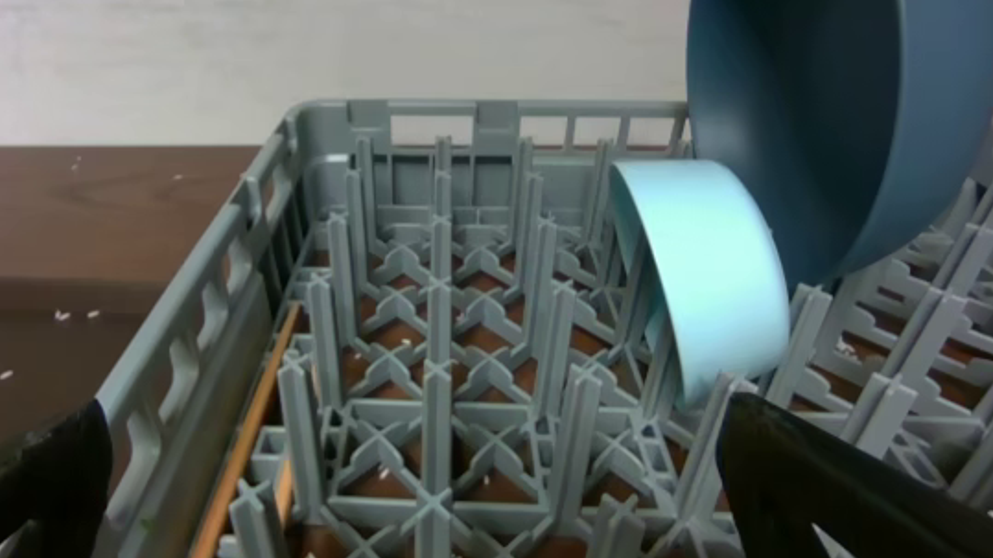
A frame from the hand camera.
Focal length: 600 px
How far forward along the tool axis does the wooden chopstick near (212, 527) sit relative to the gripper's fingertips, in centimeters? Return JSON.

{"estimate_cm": 9.6}

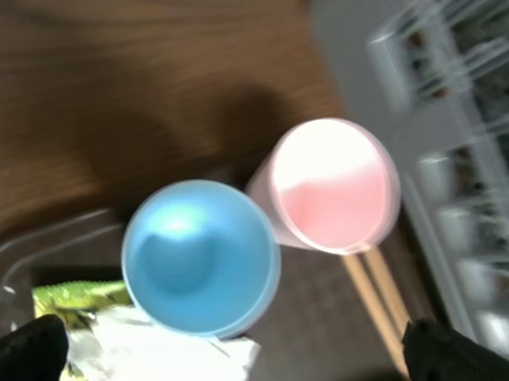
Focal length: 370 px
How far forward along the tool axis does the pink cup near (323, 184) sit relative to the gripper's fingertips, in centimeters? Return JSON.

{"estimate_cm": 16.5}

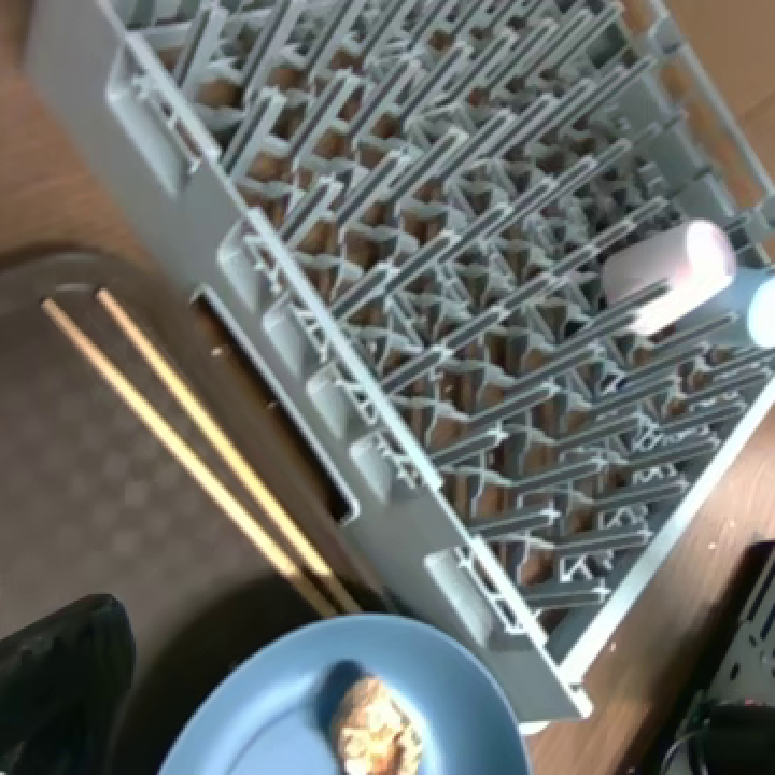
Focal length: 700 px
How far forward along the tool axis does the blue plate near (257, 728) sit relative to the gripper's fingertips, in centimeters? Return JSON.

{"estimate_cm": 16.2}

